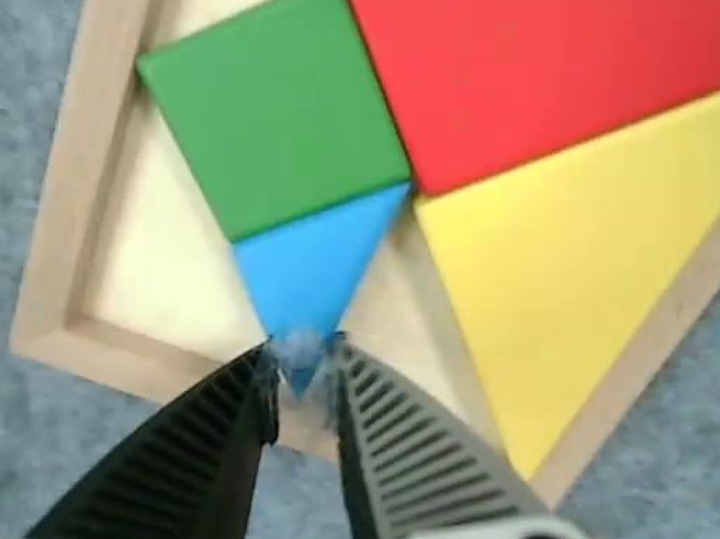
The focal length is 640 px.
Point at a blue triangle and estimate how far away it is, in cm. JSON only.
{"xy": [315, 260], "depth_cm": 11.4}
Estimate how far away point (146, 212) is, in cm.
12.2
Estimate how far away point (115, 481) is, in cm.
9.1
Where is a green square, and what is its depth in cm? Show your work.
Location: (273, 105)
Opposite edges: (235, 17), (321, 208)
Apparent span = √((321 - 235)² + (208 - 17)²) = 209 px
Actual span ≈ 3.4 cm
Distance from the camera = focal length × actual span / apparent span = 640 × 3.4 / 209 = 10.4 cm
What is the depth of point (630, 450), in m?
0.142
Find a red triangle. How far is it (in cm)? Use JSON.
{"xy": [541, 41], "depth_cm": 9.8}
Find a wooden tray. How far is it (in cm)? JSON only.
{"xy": [89, 140], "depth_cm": 11.3}
